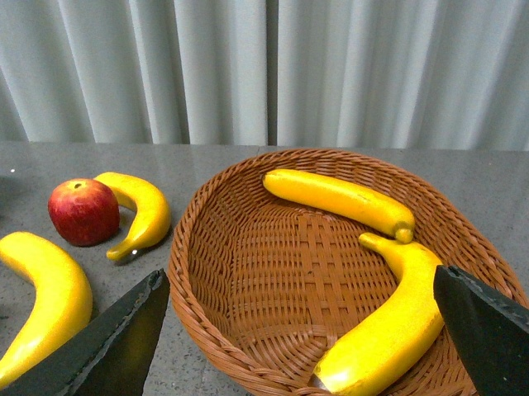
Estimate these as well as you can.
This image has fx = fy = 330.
TCP lateral offset to the apple at (83,211) (m) = left: 0.20
fingertip plane to the apple at (83,211) (m) = 0.21
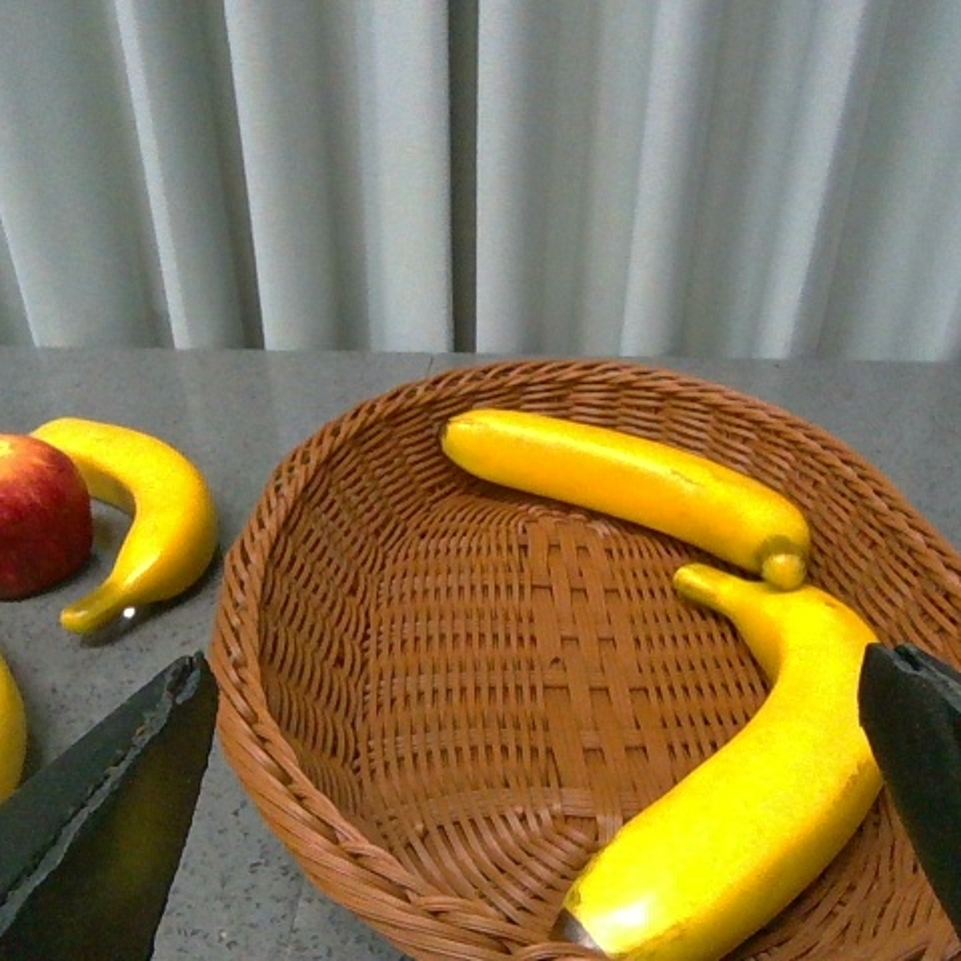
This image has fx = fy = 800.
TCP lateral offset to the back banana at (619,481) (m) = right: 0.07
fingertip plane to the back banana at (619,481) (m) = 0.25
